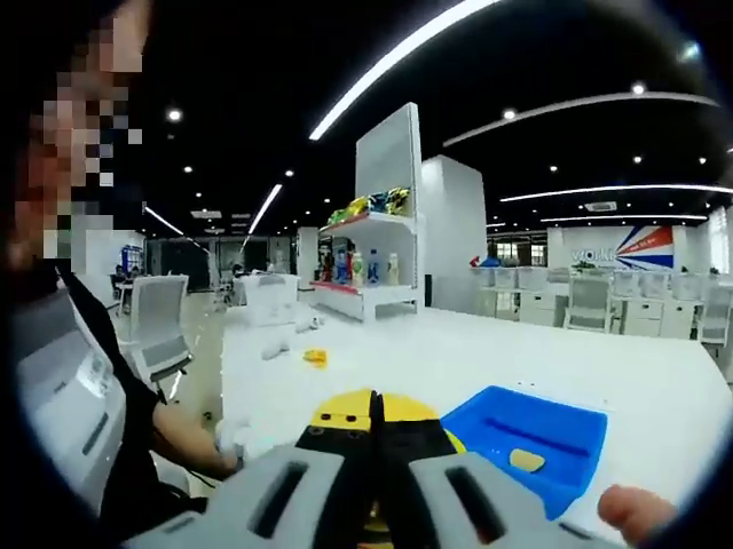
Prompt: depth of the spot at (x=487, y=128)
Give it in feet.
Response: 7.8 ft.

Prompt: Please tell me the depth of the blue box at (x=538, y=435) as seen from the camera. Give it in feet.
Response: 0.9 ft.

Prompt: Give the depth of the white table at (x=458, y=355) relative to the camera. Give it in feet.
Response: 2.3 ft.

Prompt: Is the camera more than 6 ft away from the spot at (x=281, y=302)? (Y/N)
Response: N.

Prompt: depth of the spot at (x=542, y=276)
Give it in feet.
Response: 7.3 ft.

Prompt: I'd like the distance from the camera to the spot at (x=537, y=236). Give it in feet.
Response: 18.5 ft.

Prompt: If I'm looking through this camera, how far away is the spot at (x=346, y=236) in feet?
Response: 5.4 ft.

